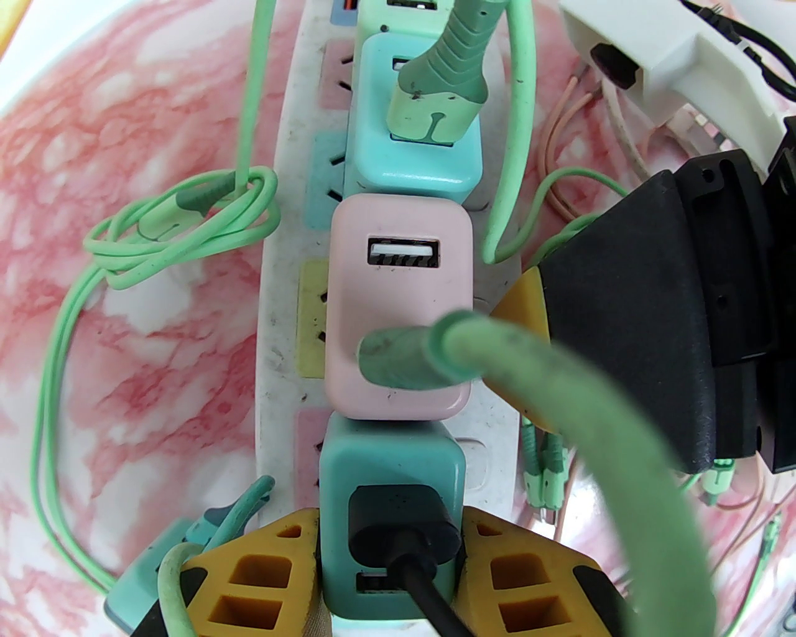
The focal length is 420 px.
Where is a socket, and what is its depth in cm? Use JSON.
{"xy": [313, 288], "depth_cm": 11.9}
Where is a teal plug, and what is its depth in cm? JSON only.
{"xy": [440, 91], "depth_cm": 6.3}
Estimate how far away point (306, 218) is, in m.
0.125
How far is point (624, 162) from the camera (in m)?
0.164
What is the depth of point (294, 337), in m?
0.121
